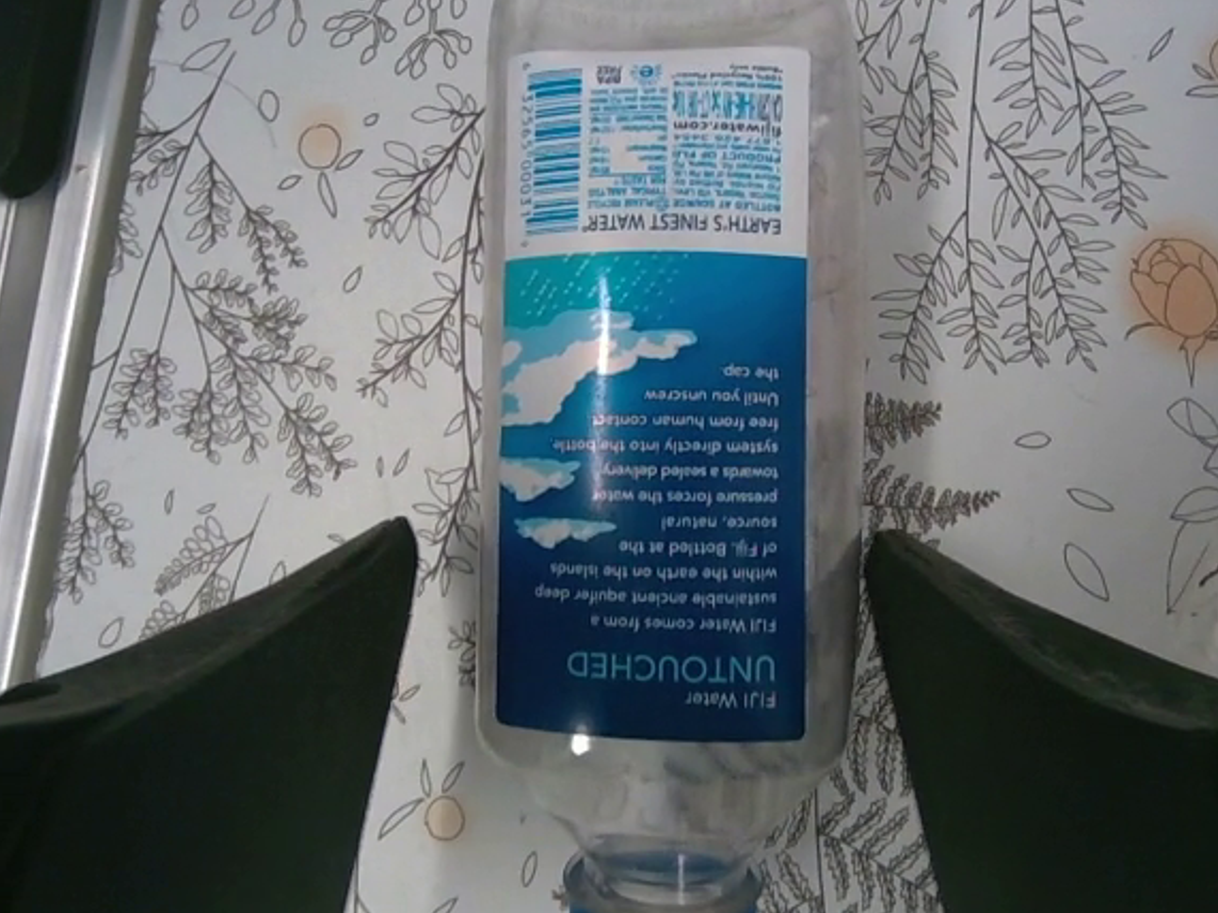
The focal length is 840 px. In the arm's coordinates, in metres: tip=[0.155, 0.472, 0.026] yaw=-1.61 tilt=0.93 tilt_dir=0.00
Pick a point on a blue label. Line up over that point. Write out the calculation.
Blue label: at (658, 359)
Where the gripper would land: (640, 548)
Offset right in the picture ~ 0.005 m
Offset up in the picture ~ 0.026 m
Picture right, in the arm's axes = (cos(yaw), sin(yaw)) = (cos(-1.61), sin(-1.61)) = (-0.039, -0.999)
Picture up, in the arm's axes = (-sin(yaw), cos(yaw)) = (0.999, -0.039)
Move = offset right * picture right + offset up * picture up = 0.005 * (-0.039, -0.999) + 0.026 * (0.999, -0.039) = (0.026, -0.006) m
New position = tip + move = (0.155, 0.472) + (0.026, -0.006) = (0.181, 0.466) m
Distance to move = sqrt(0.026**2 + (-0.006)**2) = 0.027 m
Lined up already (within 0.02 m)? 0.027 >= 0.02, so no
